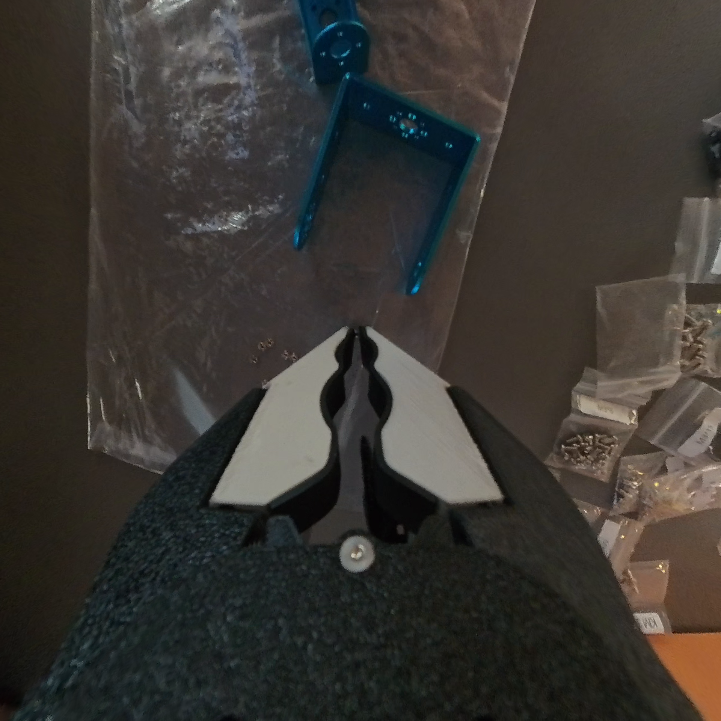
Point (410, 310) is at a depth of 15 cm.
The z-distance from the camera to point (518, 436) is 17 cm.
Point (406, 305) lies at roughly 15 cm from the camera.
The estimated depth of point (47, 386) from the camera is 15 cm.
